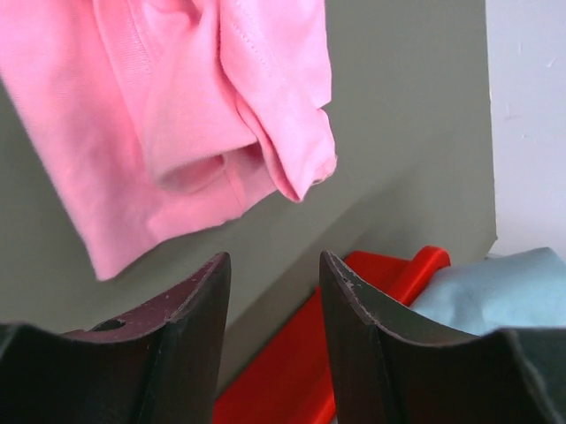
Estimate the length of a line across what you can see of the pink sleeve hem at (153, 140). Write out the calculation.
Physical size ≈ 13.9 cm
Edge pixels: (31, 140), (333, 140)
Size in the image = 333 − 31 = 302 px
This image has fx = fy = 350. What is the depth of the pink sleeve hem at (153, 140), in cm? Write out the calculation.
Depth = focal length × physical size / size in the image = 350 × 13.9 / 302 = 16.1 cm
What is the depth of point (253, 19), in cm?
12.7
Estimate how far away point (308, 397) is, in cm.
19.1
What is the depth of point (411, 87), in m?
0.328
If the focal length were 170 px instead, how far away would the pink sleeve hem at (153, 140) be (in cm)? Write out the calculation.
Depth = focal length × physical size / size in the image = 170 × 13.9 / 302 = 7.8 cm
